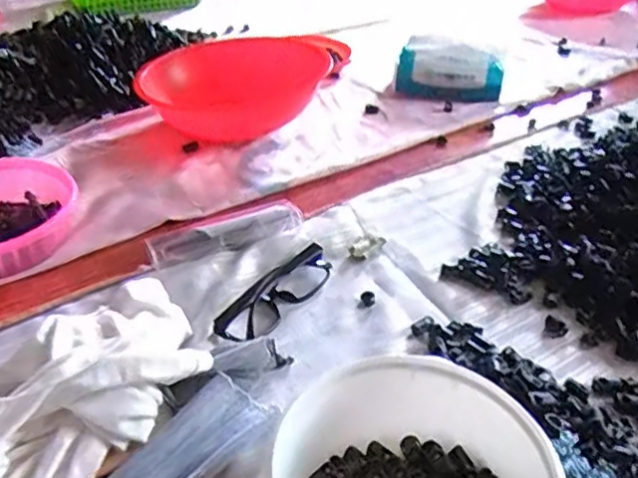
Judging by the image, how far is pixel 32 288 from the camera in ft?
2.039

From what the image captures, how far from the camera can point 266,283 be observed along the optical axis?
0.558 m

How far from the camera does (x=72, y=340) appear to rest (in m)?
0.460

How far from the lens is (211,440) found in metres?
0.434

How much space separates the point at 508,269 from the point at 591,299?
7.6cm

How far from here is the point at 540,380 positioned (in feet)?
1.488

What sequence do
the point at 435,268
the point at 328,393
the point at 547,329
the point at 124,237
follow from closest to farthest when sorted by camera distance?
the point at 328,393
the point at 547,329
the point at 435,268
the point at 124,237

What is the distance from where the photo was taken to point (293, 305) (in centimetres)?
56.3

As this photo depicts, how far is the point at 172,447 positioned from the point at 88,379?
7.4 cm

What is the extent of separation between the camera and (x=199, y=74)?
2.931 ft

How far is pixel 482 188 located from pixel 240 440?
423 mm

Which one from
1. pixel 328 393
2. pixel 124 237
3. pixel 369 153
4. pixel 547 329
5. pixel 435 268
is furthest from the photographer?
pixel 369 153

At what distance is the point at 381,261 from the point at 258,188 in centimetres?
19.2

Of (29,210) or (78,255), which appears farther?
(29,210)

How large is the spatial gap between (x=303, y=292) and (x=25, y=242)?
10.50 inches

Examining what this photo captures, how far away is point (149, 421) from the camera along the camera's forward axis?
428mm

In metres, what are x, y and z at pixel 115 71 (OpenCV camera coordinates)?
(-0.332, -0.273, 1.004)

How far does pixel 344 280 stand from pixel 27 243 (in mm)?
302

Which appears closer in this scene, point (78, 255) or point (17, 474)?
point (17, 474)

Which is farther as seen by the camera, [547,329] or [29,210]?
[29,210]

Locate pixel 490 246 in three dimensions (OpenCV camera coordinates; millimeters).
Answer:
(168, 7, 603)

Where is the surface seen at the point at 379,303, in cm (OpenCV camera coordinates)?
(5.4, 5.8, 55.7)

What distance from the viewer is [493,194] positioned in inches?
27.65
